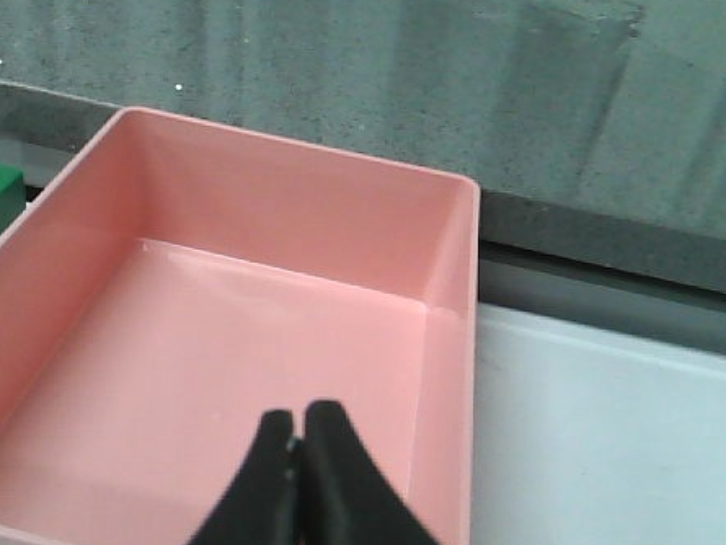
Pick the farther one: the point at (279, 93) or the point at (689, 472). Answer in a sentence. Of the point at (279, 93) and the point at (689, 472), the one sitting further away is the point at (279, 93).
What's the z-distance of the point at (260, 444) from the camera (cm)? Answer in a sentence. The estimated depth of the point at (260, 444) from the camera is 10.0 cm.
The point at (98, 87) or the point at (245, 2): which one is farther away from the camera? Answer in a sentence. For the point at (98, 87) versus the point at (245, 2), the deeper object is the point at (245, 2).
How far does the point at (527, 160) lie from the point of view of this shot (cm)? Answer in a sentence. The estimated depth of the point at (527, 160) from the camera is 57.8 cm.
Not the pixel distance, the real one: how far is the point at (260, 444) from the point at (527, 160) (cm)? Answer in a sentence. The straight-line distance between the point at (260, 444) and the point at (527, 160) is 50.5 cm.
